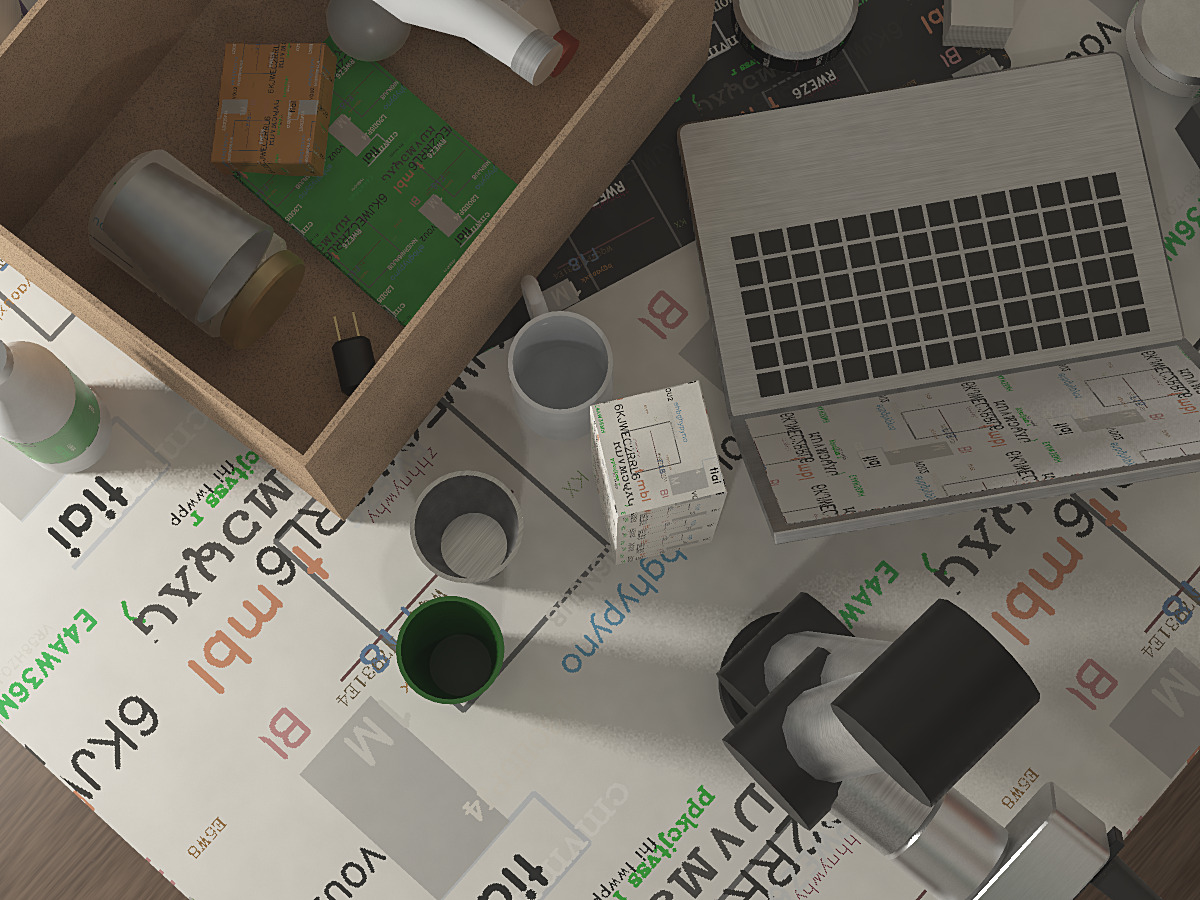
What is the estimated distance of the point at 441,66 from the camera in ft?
5.493

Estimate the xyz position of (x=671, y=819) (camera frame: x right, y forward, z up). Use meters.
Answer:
(0.046, 1.593, -0.240)

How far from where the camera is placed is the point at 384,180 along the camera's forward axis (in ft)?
5.400

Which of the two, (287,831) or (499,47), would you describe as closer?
(499,47)

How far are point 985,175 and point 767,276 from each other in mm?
163

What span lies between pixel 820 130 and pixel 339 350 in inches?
14.01

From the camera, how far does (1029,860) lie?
4.308 feet

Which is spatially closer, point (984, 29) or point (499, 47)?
point (499, 47)

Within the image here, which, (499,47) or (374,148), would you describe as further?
(374,148)

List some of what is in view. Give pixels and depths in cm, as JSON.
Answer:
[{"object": "box", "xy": [274, 108], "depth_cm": 163.1}, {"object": "laptop", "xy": [941, 297], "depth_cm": 163.7}]

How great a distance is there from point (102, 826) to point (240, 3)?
0.891 meters

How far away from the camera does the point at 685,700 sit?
5.269 ft

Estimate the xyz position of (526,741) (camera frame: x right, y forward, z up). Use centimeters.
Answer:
(-4.8, 160.2, -19.0)

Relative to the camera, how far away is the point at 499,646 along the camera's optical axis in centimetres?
149.9

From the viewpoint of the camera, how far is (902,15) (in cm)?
168.3

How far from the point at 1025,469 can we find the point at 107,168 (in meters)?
0.650

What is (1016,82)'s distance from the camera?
166.2cm

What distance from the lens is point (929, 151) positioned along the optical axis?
1654mm
